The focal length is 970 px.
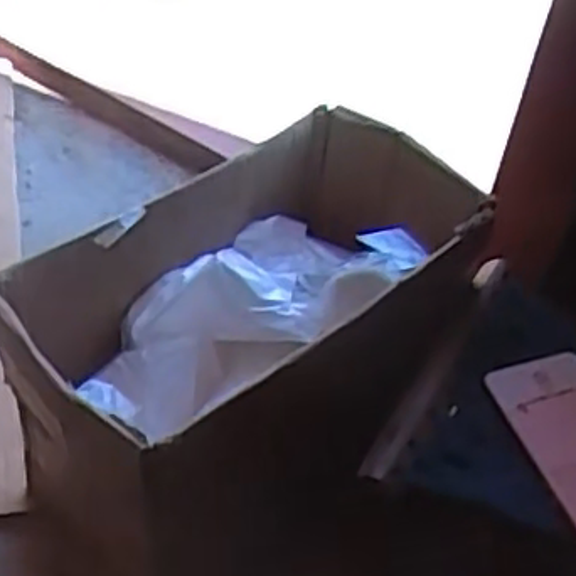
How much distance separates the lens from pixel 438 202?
80.3cm

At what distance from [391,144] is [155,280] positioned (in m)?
0.214

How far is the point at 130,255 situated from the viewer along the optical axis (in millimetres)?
727

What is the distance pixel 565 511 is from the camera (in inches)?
25.28

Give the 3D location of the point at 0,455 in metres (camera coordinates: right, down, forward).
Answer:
(-0.255, 0.147, 0.838)

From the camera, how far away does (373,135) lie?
0.809m

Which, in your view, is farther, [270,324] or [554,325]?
[554,325]

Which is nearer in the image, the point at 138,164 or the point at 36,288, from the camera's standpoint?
the point at 36,288

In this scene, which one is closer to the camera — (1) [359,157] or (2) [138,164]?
(1) [359,157]

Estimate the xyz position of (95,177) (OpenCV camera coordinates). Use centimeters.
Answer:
(-22.7, -12.7, 115.6)

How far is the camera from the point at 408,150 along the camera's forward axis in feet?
2.638

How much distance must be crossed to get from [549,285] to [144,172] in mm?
519

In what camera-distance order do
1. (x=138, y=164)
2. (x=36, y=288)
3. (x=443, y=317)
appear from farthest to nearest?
1. (x=138, y=164)
2. (x=443, y=317)
3. (x=36, y=288)

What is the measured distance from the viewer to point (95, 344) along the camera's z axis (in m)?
0.766

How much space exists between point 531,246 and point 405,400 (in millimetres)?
192

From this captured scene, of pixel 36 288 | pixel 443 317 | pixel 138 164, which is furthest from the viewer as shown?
pixel 138 164

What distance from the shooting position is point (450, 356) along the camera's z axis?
74.6 cm

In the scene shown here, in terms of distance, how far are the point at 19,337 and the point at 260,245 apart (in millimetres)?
270

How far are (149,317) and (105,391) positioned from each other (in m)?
0.066

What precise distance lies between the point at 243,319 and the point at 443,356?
154 millimetres

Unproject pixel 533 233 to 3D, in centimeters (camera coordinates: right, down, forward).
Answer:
(19.8, -4.2, 83.3)

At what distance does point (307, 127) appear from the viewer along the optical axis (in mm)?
826

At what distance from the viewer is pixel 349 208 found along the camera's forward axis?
32.27 inches
